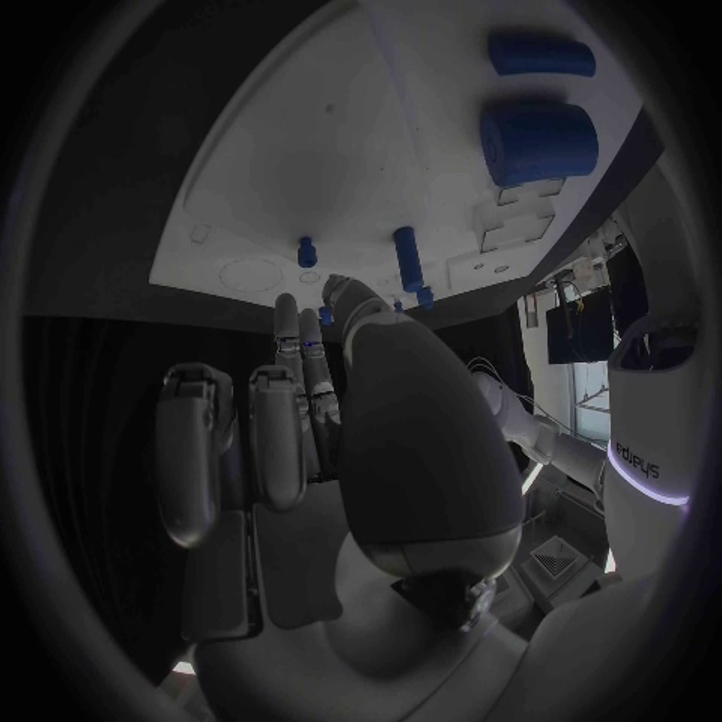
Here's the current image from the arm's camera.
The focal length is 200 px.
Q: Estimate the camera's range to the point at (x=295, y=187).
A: 87 millimeters
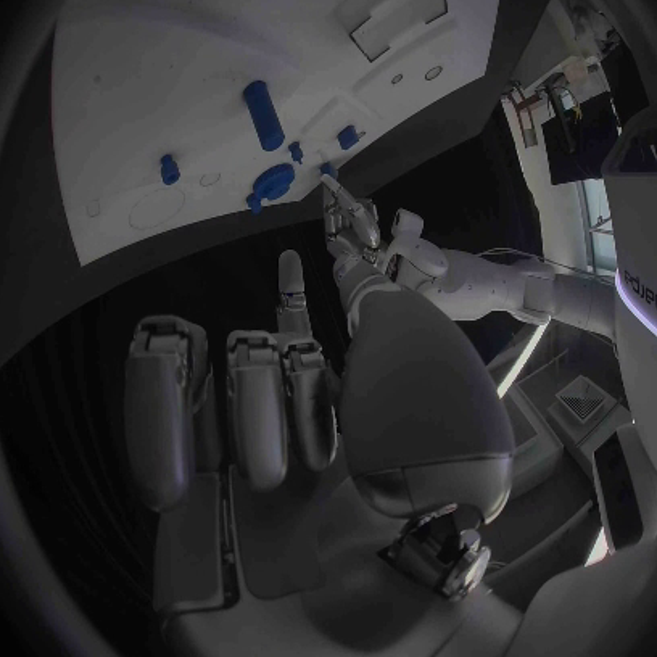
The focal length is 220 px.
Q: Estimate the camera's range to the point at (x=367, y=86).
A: 158 millimeters
